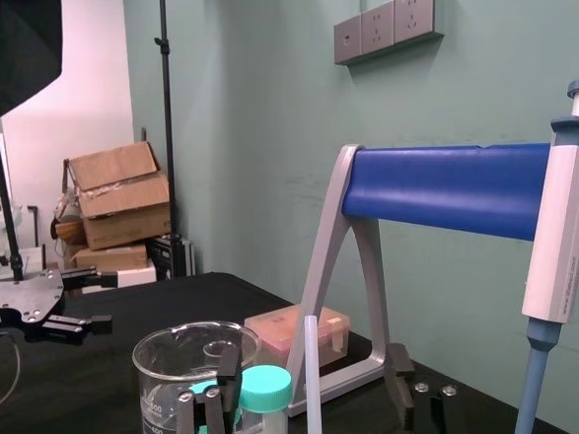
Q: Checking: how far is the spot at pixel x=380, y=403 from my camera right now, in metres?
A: 0.412 m
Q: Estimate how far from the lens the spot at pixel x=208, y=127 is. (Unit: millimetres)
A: 1601 mm
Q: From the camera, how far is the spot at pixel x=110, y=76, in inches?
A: 99.9 in
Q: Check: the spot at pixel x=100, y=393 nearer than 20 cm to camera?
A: no
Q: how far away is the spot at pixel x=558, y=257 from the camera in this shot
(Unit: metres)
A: 0.216 m
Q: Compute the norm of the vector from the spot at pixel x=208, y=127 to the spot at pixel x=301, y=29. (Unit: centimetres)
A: 67.3 cm
